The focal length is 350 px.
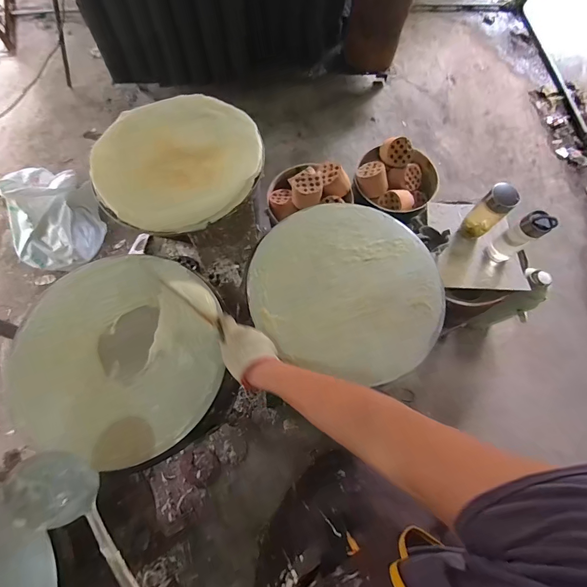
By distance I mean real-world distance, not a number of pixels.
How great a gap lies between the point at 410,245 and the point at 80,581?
2.826 ft

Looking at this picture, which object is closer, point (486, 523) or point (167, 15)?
point (486, 523)

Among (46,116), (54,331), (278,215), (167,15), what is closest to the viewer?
(54,331)

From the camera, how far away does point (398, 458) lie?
0.344m

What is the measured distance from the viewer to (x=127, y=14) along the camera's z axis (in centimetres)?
155.1

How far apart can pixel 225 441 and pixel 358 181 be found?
1.116 metres

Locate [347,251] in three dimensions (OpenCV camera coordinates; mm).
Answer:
(112, -88, 733)

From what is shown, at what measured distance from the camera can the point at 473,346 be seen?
62.93 inches

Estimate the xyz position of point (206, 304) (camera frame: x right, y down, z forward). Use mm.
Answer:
(-169, 22, 663)

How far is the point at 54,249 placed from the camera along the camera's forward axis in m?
1.476

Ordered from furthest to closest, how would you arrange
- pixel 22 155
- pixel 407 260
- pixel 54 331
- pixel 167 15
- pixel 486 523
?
1. pixel 22 155
2. pixel 167 15
3. pixel 407 260
4. pixel 54 331
5. pixel 486 523

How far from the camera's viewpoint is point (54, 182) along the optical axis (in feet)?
5.207

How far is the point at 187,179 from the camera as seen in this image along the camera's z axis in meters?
0.745

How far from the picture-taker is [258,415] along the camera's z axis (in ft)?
4.512

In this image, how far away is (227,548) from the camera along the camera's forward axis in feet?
4.120

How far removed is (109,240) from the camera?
1670mm

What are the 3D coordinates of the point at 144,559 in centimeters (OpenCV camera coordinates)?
(-39.7, 70.9, 91.1)

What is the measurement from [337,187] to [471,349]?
1003 mm

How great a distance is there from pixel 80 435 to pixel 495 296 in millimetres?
1119

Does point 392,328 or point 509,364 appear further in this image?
point 509,364

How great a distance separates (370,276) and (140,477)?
34.79 inches

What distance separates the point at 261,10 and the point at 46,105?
1.366m

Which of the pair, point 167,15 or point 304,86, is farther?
point 304,86
